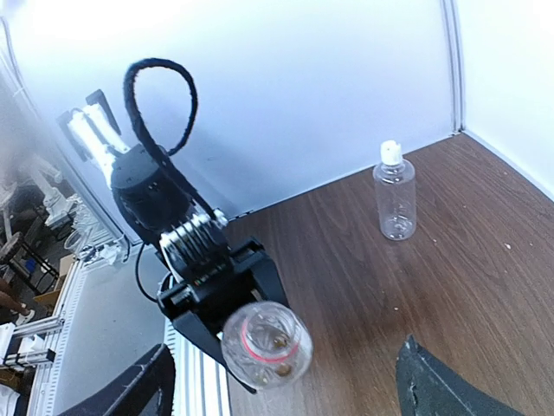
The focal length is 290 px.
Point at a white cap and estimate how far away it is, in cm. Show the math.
Position in the image: (391, 149)
Endpoints: (391, 140), (391, 165)
Apparent size = 165 - 140 = 25 px
Physical size ~ 3.7 cm
Depth = focal length * physical size / apparent size = 290 * 3.7 / 25 = 42.9 cm
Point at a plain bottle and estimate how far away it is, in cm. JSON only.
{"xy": [395, 172], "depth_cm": 42.6}
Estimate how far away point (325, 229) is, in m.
0.591
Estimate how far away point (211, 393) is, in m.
0.392
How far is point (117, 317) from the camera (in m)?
0.572
